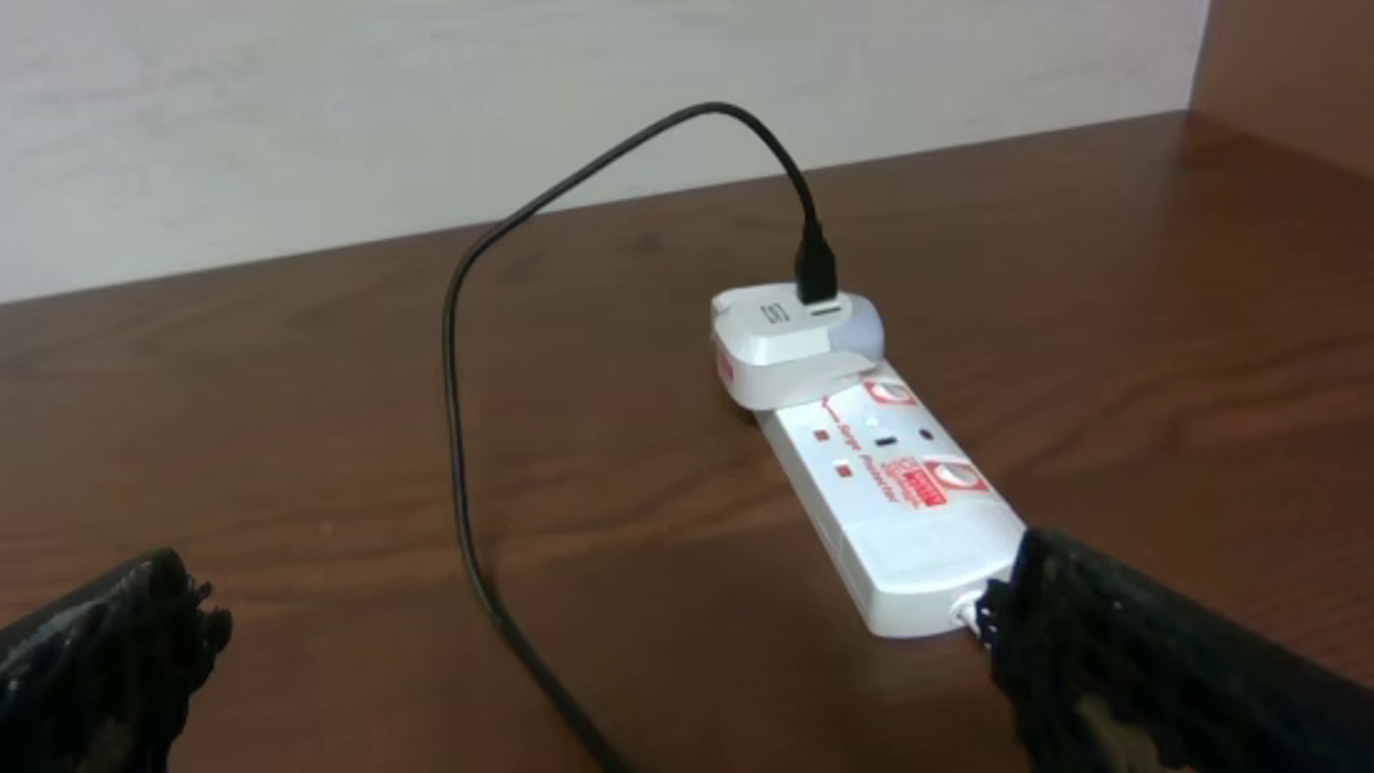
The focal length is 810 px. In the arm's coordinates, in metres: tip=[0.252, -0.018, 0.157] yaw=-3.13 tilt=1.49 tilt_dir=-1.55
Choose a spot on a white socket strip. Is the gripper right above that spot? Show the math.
White socket strip: pixel (918, 525)
Going straight down, the gripper lands: below the picture
Offset right in the picture ~ 0.099 m
Offset up in the picture ~ 0.146 m
Picture right, in the arm's axes = (cos(yaw), sin(yaw)) = (cos(-3.13), sin(-3.13)) = (-1.000, -0.012)
Picture up, in the arm's axes = (-sin(yaw), cos(yaw)) = (0.012, -1.000)
Move = offset right * picture right + offset up * picture up = 0.099 * (-1.000, -0.012) + 0.146 * (0.012, -1.000) = (-0.097, -0.147) m
Goal = tip + move = (0.252, -0.018) + (-0.097, -0.147) = (0.155, -0.165) m
Length of the move = sqrt((-0.097)**2 + (-0.147)**2) = 0.176 m
Lined up (within 0.02 m)? 0.176 >= 0.02, so no
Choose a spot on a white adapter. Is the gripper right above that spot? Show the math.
White adapter: pixel (796, 351)
Going straight down, the gripper lands: below the picture
Offset right in the picture ~ 0.075 m
Offset up in the picture ~ 0.226 m
Picture right, in the arm's axes = (cos(yaw), sin(yaw)) = (cos(-3.13), sin(-3.13)) = (-1.000, -0.012)
Picture up, in the arm's axes = (-sin(yaw), cos(yaw)) = (0.012, -1.000)
Move = offset right * picture right + offset up * picture up = 0.075 * (-1.000, -0.012) + 0.226 * (0.012, -1.000) = (-0.072, -0.227) m
Goal = tip + move = (0.252, -0.018) + (-0.072, -0.227) = (0.180, -0.245) m
Length of the move = sqrt((-0.072)**2 + (-0.227)**2) = 0.238 m
Lined up (within 0.02 m)? 0.238 >= 0.02, so no
